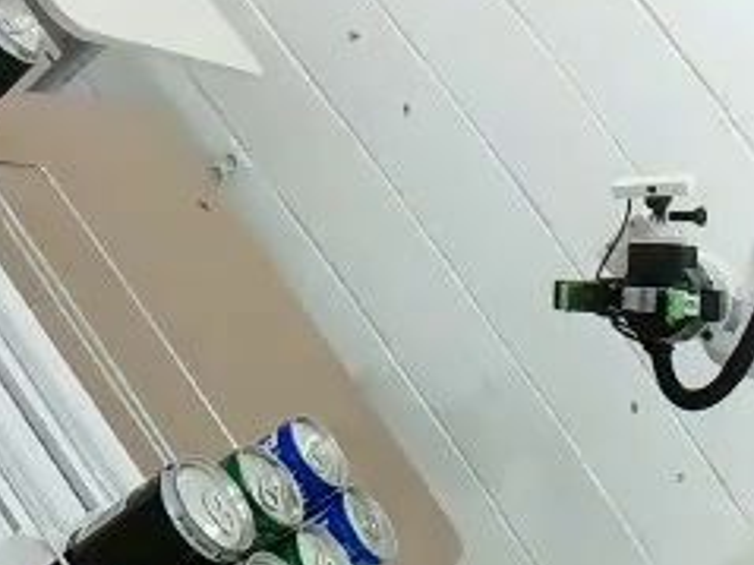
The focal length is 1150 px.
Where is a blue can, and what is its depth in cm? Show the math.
Position in the image: (301, 443)
Endpoints: (285, 426), (336, 494)
Span in the image = √((336 − 285)² + (494 − 426)²) = 85 px
Actual span ≈ 5.0 cm
Depth = focal length × actual span / span in the image = 1150 × 5.0 / 85 = 67.6 cm
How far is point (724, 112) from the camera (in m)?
1.85
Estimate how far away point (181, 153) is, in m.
1.19
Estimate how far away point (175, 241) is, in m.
1.05
